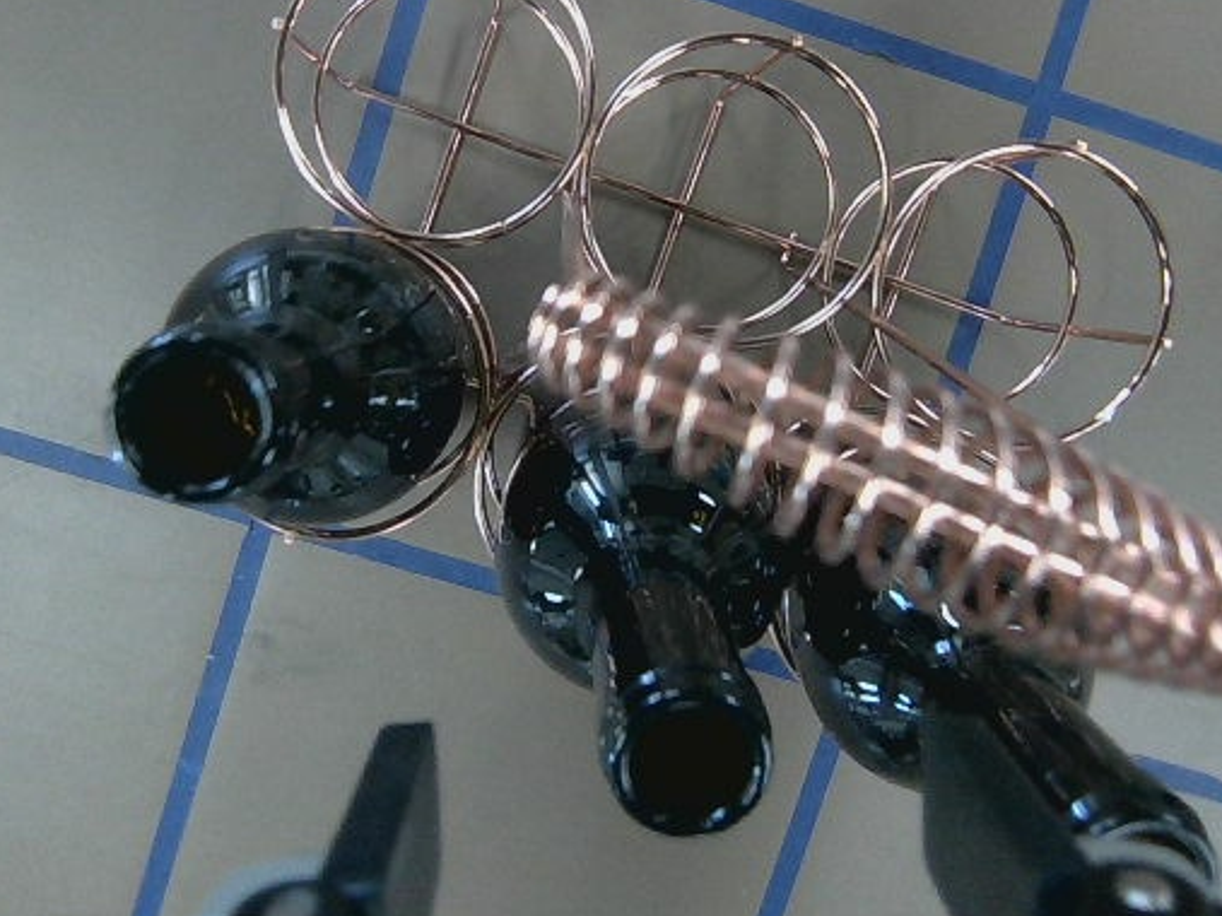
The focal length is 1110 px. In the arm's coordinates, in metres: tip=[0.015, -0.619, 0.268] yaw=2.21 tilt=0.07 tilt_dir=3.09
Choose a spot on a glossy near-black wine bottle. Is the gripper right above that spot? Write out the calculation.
Glossy near-black wine bottle: pixel (307, 382)
Where the gripper would land: (667, 732)
Error right in the image ~ -0.057 m
Error up in the image ~ 0.055 m
Image right, in the arm's axes = (cos(yaw), sin(yaw)) = (cos(2.21), sin(2.21)) = (-0.597, 0.803)
Image up, in the arm's axes = (-sin(yaw), cos(yaw)) = (-0.803, -0.597)
Move = error right * image right + error up * image up = -0.057 * (-0.597, 0.803) + 0.055 * (-0.803, -0.597) = (-0.010, -0.079) m
New position = tip + move = (0.015, -0.619) + (-0.010, -0.079) = (0.005, -0.698) m
Length of the move = sqrt((-0.010)**2 + (-0.079)**2) = 0.080 m
Lined up (within 0.02 m)? 0.080 >= 0.02, so no
